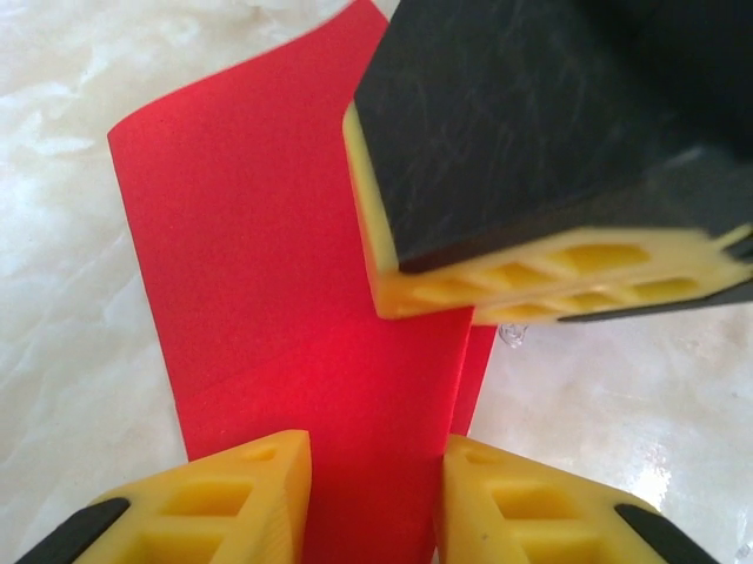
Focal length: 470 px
L/R of the red paper at (231, 165) w.r.t. gripper - Left.
the red paper at (231, 165) depth along approach from fingertips - 7 centimetres.
the red paper at (231, 165) vert. offset from the gripper's centerline, wrist cam - 4 centimetres up.
